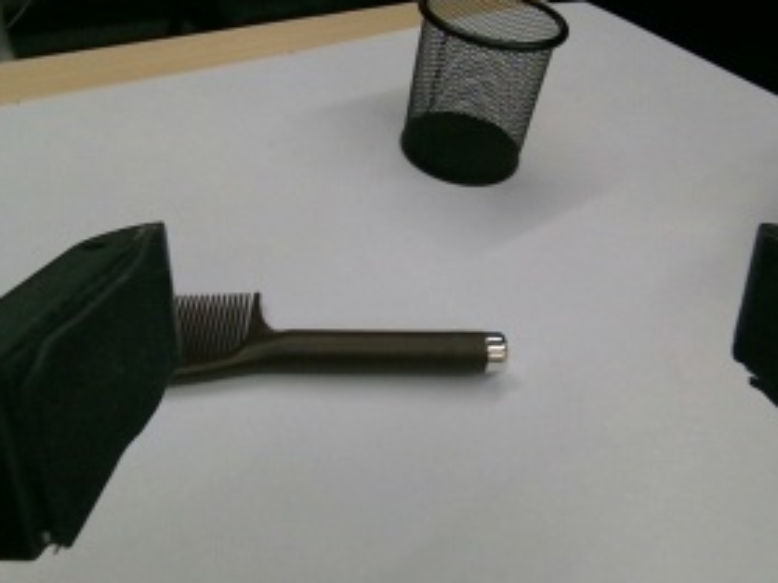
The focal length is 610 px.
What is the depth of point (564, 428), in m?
0.269
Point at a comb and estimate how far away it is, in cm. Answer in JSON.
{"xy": [232, 347], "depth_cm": 26.4}
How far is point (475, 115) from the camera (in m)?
0.362
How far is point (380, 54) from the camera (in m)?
0.517
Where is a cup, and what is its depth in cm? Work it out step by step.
Location: (497, 71)
Opposite edges: (415, 77), (539, 93)
Size in the image = √((539 − 415)² + (93 − 77)²) = 125 px
Real size ≈ 7.6 cm
Depth = focal length × real size / size in the image = 610 × 7.6 / 125 = 37.1 cm
